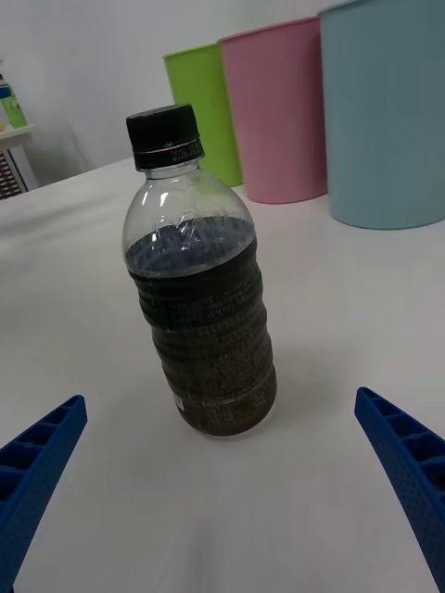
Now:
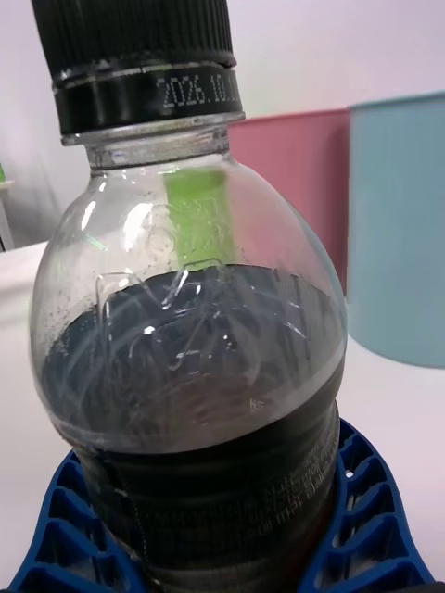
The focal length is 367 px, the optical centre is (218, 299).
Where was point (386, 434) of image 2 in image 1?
[344, 268]
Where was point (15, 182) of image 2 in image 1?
[36, 127]
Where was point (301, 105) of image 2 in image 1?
[294, 15]
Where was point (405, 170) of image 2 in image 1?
[359, 64]
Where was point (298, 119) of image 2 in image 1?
[281, 29]
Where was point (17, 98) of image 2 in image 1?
[28, 37]
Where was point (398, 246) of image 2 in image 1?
[359, 130]
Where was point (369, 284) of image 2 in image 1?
[342, 167]
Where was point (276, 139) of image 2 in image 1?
[264, 50]
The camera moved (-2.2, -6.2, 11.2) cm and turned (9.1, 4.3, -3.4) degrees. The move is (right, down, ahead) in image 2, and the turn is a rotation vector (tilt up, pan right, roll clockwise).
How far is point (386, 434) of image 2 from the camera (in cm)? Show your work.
Same point in image 1: (344, 268)
Lens distortion: small
With the camera's turn undone = (344, 268) rotated by (-9.1, -4.3, 3.4) degrees = (314, 333)
Disparity in y = 333 - 434 = -101 px
Pixels from centre = 333 - 299 = 34 px
Depth = (focal length × move down - pixels from centre × move ahead) / disparity = (367 × (-6.2) - 34 × 11.2) / (-101) = (-2275.4 - 380.8) / (-101) = -2656.2 / (-101) = 26.3 cm
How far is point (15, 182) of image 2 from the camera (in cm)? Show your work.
Same point in image 1: (36, 127)
Lens distortion: small
With the camera's turn undone = (36, 127) rotated by (-9.1, -4.3, 3.4) degrees = (22, 178)
Disparity in x = 22 - 15 = 7 px, too small to triangulate
Depth ≈ 172.4 cm
